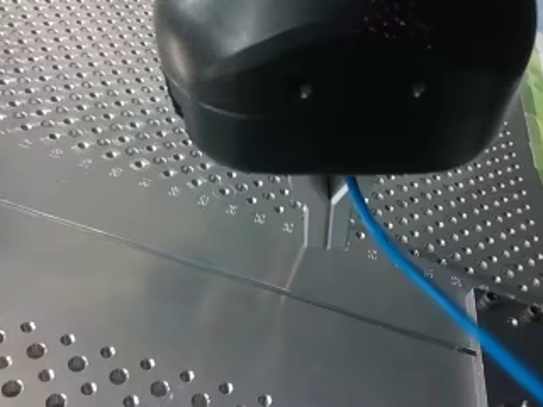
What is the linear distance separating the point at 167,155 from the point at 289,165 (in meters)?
0.291

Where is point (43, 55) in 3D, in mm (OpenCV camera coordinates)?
(-183, -119, 424)

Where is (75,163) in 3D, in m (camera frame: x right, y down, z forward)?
(-0.128, -0.026, 0.342)

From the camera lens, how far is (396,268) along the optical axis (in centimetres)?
34.2

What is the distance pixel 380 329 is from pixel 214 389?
107 millimetres

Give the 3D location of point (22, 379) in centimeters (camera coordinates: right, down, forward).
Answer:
(-11.1, 7.9, 23.2)

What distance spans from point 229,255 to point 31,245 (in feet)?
0.361

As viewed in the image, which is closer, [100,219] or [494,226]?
[100,219]

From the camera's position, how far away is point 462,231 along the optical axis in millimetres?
390

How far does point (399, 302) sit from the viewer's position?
1.049 ft

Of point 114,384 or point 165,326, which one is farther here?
point 165,326

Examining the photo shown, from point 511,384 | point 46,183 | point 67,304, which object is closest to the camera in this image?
point 67,304

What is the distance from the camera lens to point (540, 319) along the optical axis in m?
0.332

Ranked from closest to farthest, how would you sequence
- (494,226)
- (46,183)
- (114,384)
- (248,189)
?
1. (114,384)
2. (46,183)
3. (248,189)
4. (494,226)

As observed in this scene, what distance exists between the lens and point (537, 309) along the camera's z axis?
33.3 cm

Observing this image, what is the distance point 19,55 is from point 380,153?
40.7 centimetres

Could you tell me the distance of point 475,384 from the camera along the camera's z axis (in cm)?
28.7

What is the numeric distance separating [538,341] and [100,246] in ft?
0.899

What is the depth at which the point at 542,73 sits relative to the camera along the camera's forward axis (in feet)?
2.211

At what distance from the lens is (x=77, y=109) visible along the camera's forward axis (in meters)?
0.386

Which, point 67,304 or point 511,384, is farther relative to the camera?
point 511,384

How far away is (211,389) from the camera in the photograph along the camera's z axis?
249 millimetres

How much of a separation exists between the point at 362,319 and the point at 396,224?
0.319ft
